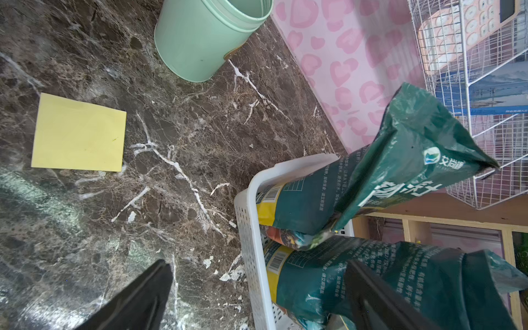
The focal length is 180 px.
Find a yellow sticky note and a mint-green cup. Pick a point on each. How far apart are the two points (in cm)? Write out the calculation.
Yellow sticky note: pixel (79, 131), depth ≈ 22.2 cm
Mint-green cup: pixel (202, 30), depth ≈ 22.0 cm
Difference across the image ≈ 18.6 cm
Depth difference = 22.2 − 22.0 = 0.2 cm
Distance = √(difference across the image² + depth difference²) = √(18.6² + 0.2²) = 18.6 cm
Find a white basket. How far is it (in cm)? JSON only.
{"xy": [270, 319], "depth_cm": 24.1}
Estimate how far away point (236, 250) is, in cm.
34.4
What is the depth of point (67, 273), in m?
0.206
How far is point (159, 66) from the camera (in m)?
0.288
